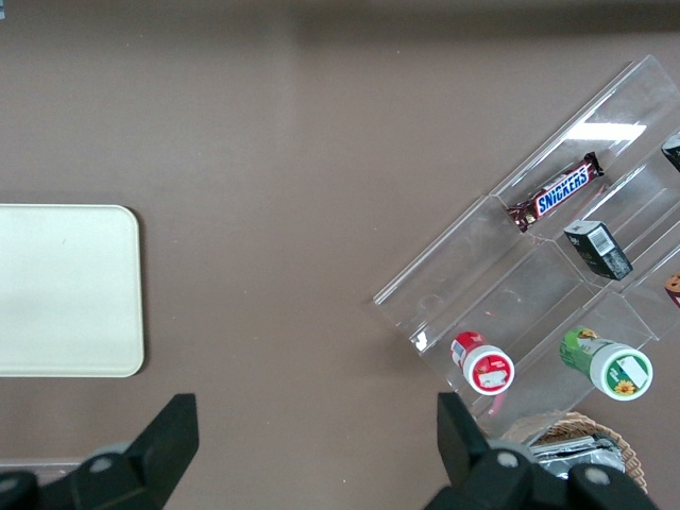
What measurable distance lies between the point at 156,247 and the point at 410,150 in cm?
39.3

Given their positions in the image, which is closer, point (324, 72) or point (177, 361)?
point (324, 72)

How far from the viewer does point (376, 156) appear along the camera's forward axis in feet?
1.97

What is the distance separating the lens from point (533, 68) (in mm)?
592

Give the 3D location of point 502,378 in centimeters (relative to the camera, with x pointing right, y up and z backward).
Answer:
(16.0, -13.1, -43.5)

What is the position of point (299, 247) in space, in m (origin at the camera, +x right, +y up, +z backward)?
(-0.069, 0.007, -0.615)

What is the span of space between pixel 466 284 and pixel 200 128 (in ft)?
1.45

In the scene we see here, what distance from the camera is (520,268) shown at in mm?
610

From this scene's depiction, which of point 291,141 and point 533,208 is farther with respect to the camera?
point 291,141

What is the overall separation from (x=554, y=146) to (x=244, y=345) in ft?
1.74

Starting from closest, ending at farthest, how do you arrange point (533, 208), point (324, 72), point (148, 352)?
point (533, 208) < point (324, 72) < point (148, 352)

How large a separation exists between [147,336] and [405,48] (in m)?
0.56

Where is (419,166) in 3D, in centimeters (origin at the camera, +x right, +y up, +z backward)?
(10.4, 12.3, -60.4)

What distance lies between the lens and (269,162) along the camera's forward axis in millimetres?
602

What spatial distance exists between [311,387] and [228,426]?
140 millimetres

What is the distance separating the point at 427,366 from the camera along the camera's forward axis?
0.63 m

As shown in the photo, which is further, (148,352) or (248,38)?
(148,352)

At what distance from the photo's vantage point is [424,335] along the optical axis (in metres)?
0.62

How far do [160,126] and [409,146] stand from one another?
0.35 m

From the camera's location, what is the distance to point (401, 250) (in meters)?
0.61

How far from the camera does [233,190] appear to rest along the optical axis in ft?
1.99

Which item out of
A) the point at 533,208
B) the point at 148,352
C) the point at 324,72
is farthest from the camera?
the point at 148,352

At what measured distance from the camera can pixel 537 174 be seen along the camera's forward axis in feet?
1.97
